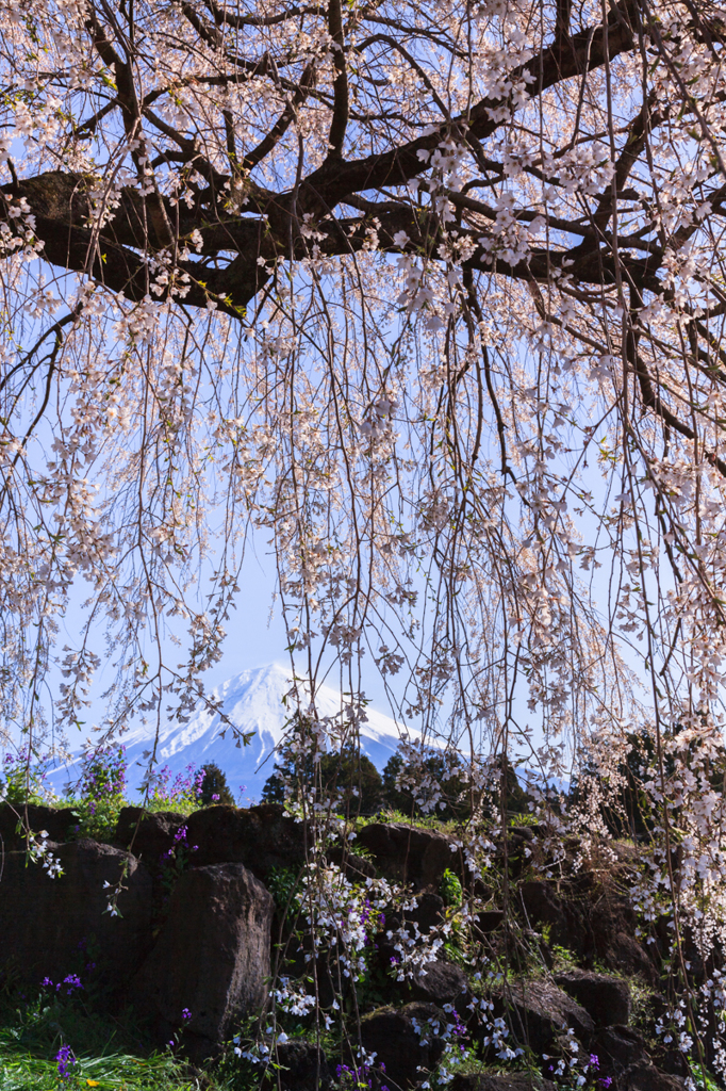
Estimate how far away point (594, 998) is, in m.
3.77
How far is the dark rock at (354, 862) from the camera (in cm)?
391.4
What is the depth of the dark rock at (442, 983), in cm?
356.6
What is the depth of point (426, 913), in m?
3.86
